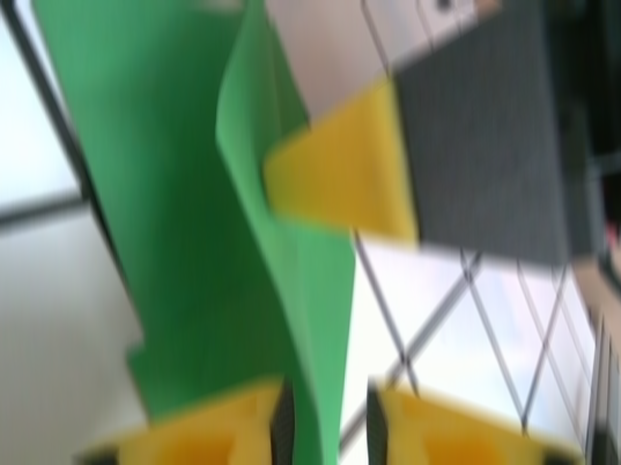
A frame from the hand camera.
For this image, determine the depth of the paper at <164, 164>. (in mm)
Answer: 130
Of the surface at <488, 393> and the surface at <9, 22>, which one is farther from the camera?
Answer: surface at <488, 393>
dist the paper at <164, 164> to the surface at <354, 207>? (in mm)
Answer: 62
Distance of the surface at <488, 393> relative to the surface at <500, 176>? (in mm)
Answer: 202
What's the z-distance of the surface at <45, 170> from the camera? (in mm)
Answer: 104
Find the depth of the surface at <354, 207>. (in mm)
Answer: 96
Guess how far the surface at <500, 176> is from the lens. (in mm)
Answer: 90
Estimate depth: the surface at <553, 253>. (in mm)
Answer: 93
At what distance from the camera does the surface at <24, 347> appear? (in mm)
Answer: 92
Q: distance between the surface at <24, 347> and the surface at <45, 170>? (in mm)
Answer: 39
